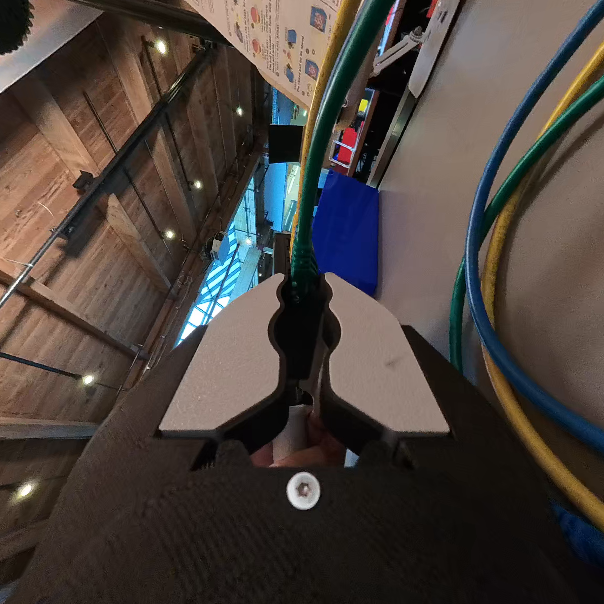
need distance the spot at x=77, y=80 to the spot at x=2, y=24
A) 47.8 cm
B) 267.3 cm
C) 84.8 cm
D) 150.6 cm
B
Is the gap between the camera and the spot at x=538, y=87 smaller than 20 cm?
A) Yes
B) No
A
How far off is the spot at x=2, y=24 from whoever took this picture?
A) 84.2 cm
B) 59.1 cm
A
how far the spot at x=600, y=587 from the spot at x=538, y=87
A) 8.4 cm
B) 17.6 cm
B
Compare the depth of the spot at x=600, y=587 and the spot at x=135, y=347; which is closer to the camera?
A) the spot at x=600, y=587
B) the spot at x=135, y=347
A
